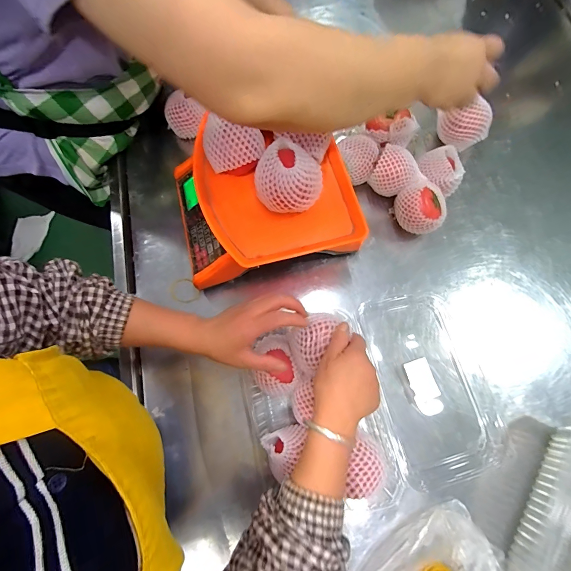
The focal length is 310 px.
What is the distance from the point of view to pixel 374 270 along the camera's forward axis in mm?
543

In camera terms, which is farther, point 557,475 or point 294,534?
point 557,475

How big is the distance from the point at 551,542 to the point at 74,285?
63.4 centimetres

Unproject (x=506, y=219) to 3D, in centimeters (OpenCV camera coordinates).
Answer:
(41.4, -12.3, 57.1)

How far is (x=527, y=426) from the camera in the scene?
46.4cm

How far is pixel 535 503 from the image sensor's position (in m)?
0.407

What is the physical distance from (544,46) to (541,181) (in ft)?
2.378

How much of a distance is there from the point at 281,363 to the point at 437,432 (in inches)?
11.01

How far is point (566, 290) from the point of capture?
537 mm

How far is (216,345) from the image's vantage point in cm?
37.5

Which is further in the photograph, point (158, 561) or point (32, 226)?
point (32, 226)

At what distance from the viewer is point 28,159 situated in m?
0.529

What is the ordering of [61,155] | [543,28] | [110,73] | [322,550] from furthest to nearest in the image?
[543,28]
[61,155]
[110,73]
[322,550]

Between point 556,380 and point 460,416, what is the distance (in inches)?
6.85

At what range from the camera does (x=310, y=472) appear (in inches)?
12.39

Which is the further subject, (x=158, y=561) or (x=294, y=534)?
(x=294, y=534)

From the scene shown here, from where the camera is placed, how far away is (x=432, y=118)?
2.000 feet

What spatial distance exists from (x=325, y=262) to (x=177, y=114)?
40.1cm

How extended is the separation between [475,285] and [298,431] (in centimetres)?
38.7

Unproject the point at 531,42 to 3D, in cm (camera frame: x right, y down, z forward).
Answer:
(72.9, -72.0, 90.6)

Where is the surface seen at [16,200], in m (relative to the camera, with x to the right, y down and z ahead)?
(-1.253, -0.397, 1.423)

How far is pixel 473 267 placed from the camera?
53.6 centimetres

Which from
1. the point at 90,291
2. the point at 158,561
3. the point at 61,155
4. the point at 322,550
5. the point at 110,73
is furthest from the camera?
the point at 61,155
